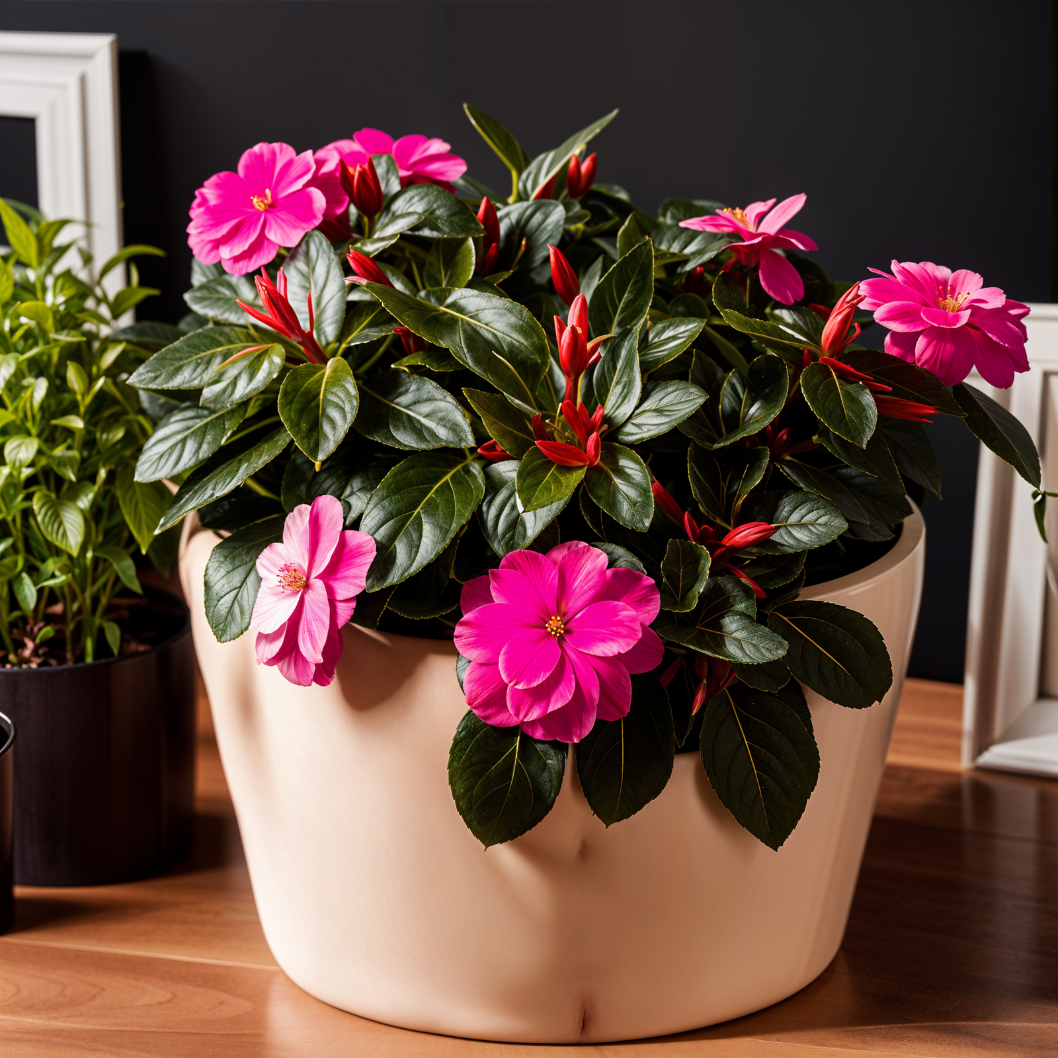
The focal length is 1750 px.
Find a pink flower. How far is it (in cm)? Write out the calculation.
Pixel: (557, 640)
Edges: (463, 689), (656, 587)
Size in pixels = sqrt((656 - 463)^2 + (689 - 587)^2) = 218 px
Physical size ≈ 6.9 cm
Depth = focal length * physical size / size in pixels = 1750 * 6.9 / 218 = 55.4 cm
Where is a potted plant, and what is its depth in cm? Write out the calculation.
Pixel: (549, 576)
Edges: (492, 119), (606, 1033)
Size in pixels = sqrt((606 - 492)^2 + (1033 - 119)^2) = 921 px
Physical size ≈ 31.8 cm
Depth = focal length * physical size / size in pixels = 1750 * 31.8 / 921 = 60.4 cm
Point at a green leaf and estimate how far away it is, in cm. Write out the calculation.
Pixel: (479, 336)
Edges: (368, 283), (544, 367)
Size in pixels = sqrt((544 - 368)^2 + (367 - 283)^2) = 195 px
Physical size ≈ 6.6 cm
Depth = focal length * physical size / size in pixels = 1750 * 6.6 / 195 = 59.2 cm
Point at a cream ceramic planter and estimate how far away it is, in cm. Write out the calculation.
Pixel: (546, 887)
Edges: (239, 823), (853, 876)
Size in pixels = sqrt((853 - 239)^2 + (876 - 823)^2) = 616 px
Physical size ≈ 21.7 cm
Depth = focal length * physical size / size in pixels = 1750 * 21.7 / 616 = 61.6 cm
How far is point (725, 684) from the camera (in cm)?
58.9
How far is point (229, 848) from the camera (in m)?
0.785
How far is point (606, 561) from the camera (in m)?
0.555
